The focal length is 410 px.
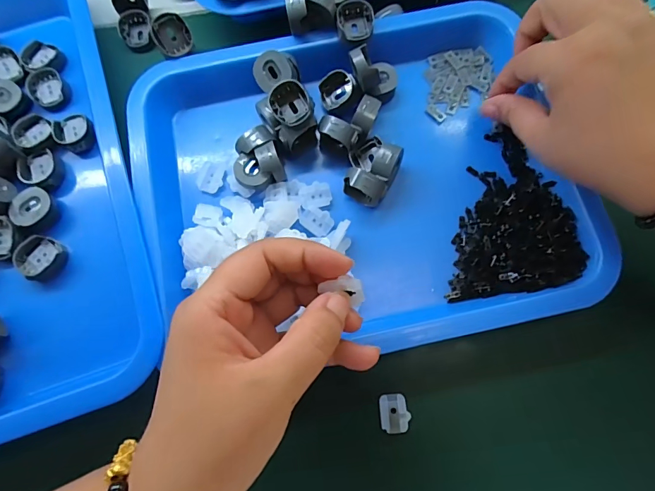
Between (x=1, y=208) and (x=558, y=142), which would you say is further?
(x=1, y=208)

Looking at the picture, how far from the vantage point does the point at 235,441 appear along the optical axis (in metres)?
0.160

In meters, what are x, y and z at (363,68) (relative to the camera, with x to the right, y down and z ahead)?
(0.023, -0.115, 0.269)

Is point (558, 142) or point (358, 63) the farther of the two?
point (358, 63)

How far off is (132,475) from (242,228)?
141 mm

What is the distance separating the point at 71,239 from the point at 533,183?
31.9cm

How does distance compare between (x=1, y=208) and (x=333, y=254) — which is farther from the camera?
(x=1, y=208)

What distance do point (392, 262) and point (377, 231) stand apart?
24mm

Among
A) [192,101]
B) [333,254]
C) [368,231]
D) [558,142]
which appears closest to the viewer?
[333,254]

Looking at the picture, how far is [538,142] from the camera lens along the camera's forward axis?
0.796 feet

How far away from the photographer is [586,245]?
255mm

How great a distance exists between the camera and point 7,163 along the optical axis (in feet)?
0.934

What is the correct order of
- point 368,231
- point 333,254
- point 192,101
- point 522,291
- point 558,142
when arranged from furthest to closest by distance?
point 192,101
point 368,231
point 522,291
point 558,142
point 333,254

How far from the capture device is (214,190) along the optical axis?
290 millimetres

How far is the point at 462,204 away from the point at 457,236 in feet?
0.077

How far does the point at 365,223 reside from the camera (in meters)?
0.284

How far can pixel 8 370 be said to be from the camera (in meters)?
0.260

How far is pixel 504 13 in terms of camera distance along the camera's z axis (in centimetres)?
29.3

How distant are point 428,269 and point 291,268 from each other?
0.389ft

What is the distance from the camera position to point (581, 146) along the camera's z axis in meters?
0.217

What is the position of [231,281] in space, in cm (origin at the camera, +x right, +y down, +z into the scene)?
(-4.2, 1.6, 18.0)

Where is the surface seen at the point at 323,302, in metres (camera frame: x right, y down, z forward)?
(-0.002, 0.026, 0.189)

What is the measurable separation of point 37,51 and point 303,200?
0.240m
